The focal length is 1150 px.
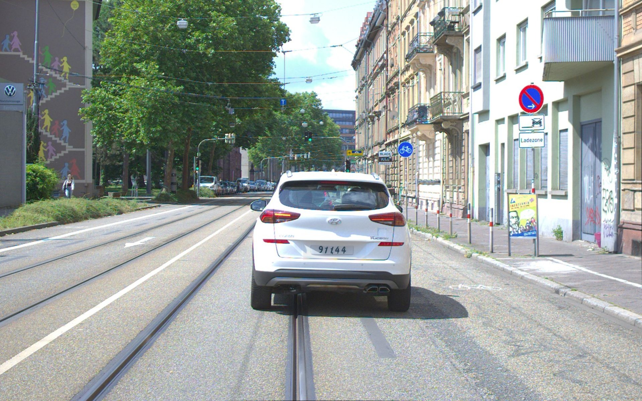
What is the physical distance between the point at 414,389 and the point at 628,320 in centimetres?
579

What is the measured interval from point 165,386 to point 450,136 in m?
45.5

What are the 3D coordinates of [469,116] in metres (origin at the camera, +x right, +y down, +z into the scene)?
(6.02, -3.16, 45.67)

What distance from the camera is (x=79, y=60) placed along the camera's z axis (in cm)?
7699

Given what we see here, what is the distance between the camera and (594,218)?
27457mm

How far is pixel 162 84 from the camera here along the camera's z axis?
69605 mm

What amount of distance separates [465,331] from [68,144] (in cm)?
6785

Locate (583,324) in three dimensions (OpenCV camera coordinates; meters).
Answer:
(2.97, 1.42, 12.82)

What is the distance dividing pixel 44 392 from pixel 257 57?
2794 inches

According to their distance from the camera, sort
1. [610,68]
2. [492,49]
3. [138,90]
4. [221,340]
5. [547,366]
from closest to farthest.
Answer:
[547,366] < [221,340] < [610,68] < [492,49] < [138,90]

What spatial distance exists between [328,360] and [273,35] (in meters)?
67.5

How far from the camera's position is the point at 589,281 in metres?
17.4

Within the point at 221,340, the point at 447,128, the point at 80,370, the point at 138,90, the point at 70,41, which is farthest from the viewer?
the point at 70,41

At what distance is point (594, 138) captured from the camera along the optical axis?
27471 mm

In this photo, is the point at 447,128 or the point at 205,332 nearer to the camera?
the point at 205,332

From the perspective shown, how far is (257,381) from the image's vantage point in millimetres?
8605

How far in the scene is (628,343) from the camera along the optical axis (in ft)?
37.1

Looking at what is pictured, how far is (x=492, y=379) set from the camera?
8.95 metres

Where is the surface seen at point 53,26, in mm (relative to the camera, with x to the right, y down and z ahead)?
(-17722, -11276, 76586)

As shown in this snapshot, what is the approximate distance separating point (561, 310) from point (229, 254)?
10480 millimetres

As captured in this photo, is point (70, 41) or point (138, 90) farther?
point (70, 41)

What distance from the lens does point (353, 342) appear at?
35.8 ft
